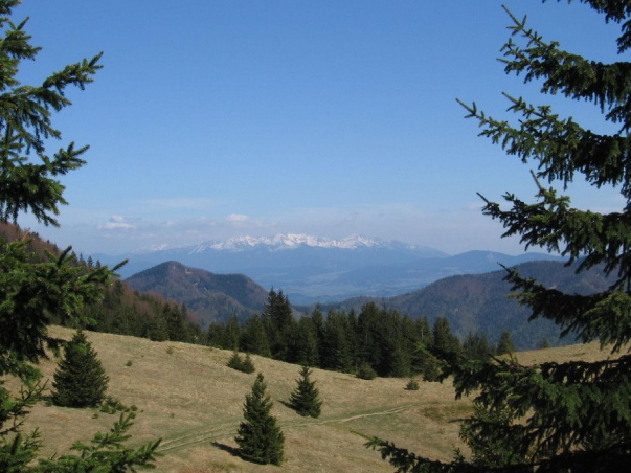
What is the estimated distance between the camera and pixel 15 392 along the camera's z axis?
32.7m

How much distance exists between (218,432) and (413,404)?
87.0ft

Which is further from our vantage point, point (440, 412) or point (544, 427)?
point (440, 412)

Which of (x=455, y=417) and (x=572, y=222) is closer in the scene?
(x=572, y=222)

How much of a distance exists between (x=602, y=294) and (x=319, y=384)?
2135 inches

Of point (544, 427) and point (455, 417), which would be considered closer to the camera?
point (544, 427)

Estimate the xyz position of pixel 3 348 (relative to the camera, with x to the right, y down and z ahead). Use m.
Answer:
(-4.46, 1.61, 7.01)

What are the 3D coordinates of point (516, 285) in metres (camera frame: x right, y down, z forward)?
(3.31, 0.80, 8.12)

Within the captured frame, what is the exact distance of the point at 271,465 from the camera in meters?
29.5

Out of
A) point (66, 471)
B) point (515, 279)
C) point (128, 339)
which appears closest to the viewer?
point (66, 471)

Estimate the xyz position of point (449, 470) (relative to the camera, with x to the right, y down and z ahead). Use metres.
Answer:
(2.14, 3.74, 7.88)

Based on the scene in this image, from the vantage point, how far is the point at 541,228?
24.6ft

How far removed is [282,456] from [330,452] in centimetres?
575

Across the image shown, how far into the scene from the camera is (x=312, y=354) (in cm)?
7625

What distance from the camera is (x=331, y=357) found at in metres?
78.4

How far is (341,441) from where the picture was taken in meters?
38.6

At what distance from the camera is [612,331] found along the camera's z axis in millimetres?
6772

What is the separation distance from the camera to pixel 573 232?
23.1 feet

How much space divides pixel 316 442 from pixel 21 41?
3478cm

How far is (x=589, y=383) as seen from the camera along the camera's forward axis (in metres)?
7.08

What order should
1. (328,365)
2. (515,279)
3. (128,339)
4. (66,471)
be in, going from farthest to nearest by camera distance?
(328,365), (128,339), (515,279), (66,471)

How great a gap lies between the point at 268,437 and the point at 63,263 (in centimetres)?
2592

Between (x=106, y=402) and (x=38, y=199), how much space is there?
111 feet
